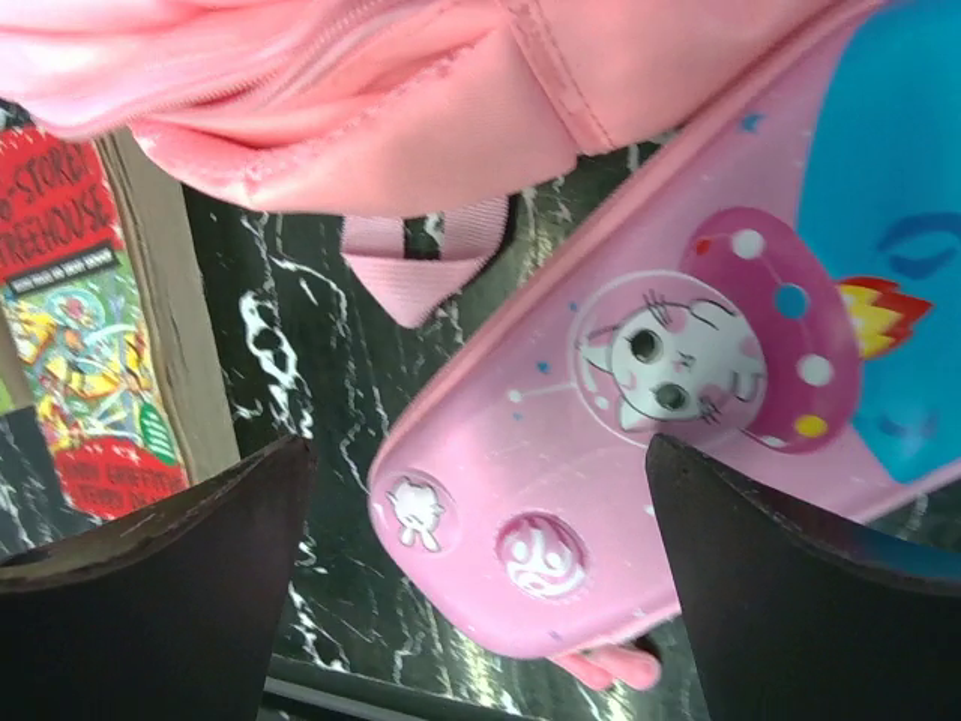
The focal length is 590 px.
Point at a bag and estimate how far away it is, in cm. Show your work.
Pixel: (756, 307)
Edge pixels: (606, 205), (889, 510)
Apparent span = √((889 - 606)² + (510 - 205)²) = 416 px
Real span ≈ 9.5 cm
Distance from the camera = focal length × real span / apparent span = 590 × 9.5 / 416 = 13.5 cm
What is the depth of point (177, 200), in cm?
24.7
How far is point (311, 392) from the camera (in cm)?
25.3
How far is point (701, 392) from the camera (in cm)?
13.8
